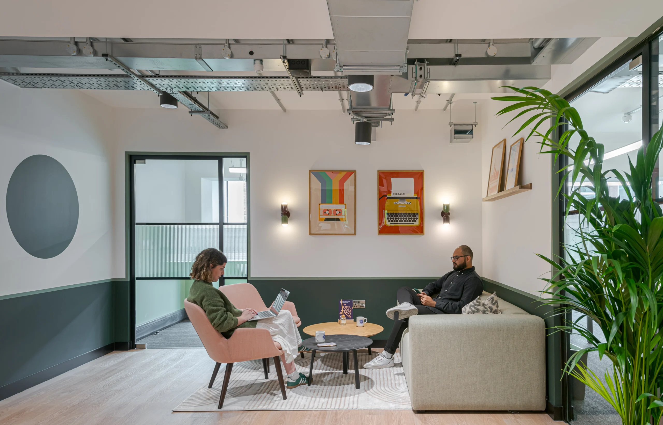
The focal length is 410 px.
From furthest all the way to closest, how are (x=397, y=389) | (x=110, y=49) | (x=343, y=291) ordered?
(x=343, y=291)
(x=397, y=389)
(x=110, y=49)

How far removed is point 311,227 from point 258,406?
2.40m

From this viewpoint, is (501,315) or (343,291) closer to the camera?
(501,315)

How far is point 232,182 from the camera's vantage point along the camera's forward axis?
5.48m

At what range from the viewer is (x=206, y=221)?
544cm

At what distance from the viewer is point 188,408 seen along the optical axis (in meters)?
3.42

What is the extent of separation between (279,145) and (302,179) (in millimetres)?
553

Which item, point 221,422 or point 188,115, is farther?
point 188,115

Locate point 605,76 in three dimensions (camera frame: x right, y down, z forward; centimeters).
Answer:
(178, -89, 270)

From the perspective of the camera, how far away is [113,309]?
5.28 m

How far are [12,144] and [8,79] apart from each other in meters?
0.62

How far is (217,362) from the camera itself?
355cm

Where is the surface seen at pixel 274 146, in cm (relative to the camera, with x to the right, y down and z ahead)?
(-75, -86, 542)

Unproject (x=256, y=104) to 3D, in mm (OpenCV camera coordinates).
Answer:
(-941, -1358, 5188)

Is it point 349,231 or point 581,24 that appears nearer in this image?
point 581,24

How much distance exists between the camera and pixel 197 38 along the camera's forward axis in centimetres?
301

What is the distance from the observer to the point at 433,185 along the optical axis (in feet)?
17.5

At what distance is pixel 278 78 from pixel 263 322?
213cm

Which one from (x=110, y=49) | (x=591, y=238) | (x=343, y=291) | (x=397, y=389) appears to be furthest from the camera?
(x=343, y=291)

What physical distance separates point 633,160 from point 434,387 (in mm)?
2156

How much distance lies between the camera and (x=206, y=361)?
473 centimetres

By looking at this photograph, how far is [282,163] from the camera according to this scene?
5406mm

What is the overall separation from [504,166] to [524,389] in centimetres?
219
